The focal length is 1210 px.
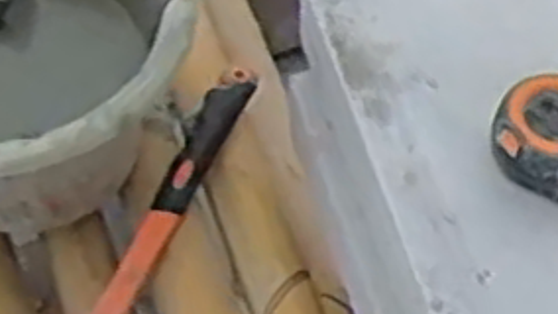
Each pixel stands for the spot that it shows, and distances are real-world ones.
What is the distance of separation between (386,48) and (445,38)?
0.128 ft

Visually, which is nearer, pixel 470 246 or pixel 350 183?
pixel 470 246

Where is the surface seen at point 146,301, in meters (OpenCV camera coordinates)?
(-0.091, 0.100, 0.855)

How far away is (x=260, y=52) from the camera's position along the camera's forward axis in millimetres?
1334

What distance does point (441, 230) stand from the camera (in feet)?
2.279

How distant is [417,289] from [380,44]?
0.176 meters

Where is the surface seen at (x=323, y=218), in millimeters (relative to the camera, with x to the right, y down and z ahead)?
(35, 49, 956)

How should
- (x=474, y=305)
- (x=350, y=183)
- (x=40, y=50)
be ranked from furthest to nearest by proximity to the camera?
(x=40, y=50)
(x=350, y=183)
(x=474, y=305)

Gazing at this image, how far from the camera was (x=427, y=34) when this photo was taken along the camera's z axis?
775 mm

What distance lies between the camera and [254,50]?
132.9cm

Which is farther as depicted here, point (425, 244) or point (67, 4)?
point (67, 4)

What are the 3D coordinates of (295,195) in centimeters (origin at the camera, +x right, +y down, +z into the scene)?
(1.3, 3.0, 95.1)

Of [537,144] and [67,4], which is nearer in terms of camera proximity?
[537,144]

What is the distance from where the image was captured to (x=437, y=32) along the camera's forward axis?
0.777m

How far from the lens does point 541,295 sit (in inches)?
26.54

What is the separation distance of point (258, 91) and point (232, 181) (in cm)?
7.2

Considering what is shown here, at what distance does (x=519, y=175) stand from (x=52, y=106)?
39.1cm

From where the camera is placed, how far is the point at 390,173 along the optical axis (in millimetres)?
725

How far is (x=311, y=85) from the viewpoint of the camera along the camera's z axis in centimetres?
81.7

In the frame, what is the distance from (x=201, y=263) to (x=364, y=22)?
0.230 meters

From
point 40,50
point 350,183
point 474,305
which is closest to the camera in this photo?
point 474,305

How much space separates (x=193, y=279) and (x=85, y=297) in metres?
0.077

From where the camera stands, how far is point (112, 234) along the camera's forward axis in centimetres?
90.7
